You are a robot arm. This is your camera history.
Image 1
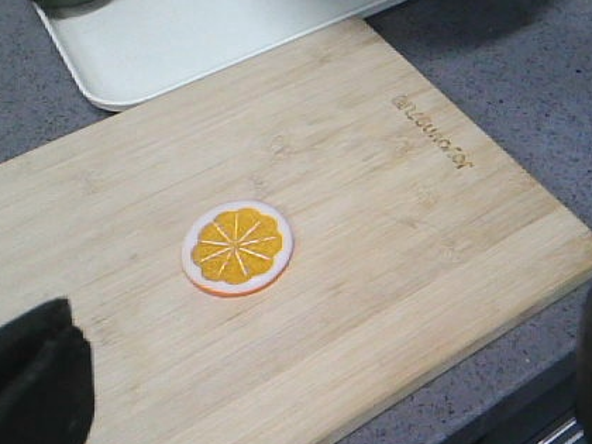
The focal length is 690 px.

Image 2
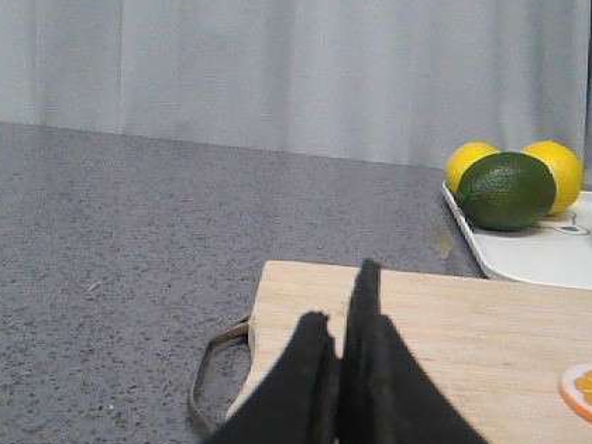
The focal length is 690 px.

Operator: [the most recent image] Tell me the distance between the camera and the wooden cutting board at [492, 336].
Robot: That's 35.2 centimetres.
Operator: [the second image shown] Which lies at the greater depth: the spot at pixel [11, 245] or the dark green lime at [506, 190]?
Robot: the dark green lime at [506, 190]
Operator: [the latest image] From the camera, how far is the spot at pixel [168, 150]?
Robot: Depth: 75.1 centimetres.
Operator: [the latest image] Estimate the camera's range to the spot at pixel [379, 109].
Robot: Estimated at 77.0 centimetres.
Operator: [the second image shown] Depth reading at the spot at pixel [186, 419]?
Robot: 29.1 centimetres.
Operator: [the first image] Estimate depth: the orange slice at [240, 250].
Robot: Its depth is about 35.6 centimetres.
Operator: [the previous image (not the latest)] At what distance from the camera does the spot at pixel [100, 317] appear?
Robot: The camera is 34.4 centimetres from the spot at pixel [100, 317].
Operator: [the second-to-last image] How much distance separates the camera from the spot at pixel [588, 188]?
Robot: Around 37.0 centimetres.
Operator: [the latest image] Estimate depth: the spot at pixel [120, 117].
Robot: 77.9 centimetres from the camera.
